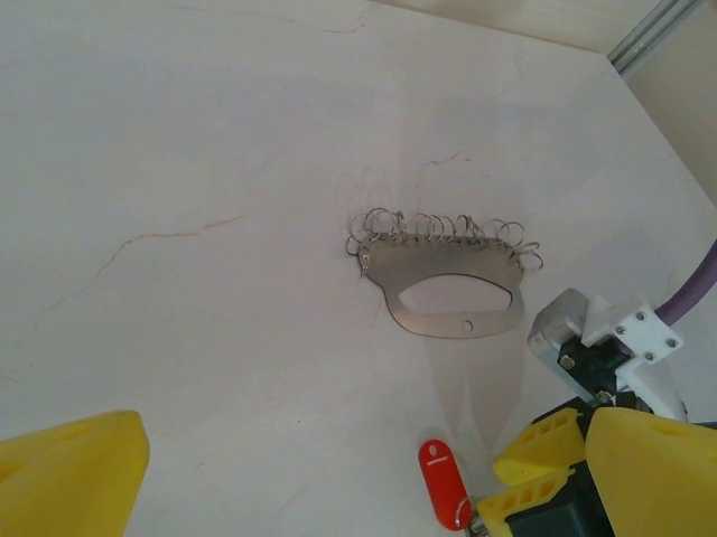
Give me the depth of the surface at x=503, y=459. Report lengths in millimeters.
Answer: 255 mm.
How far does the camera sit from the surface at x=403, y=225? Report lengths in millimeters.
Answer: 339 mm.
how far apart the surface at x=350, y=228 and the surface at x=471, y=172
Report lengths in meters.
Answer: 0.153 m.
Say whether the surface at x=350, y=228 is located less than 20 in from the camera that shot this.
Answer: Yes.
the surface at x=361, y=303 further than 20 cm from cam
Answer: Yes.
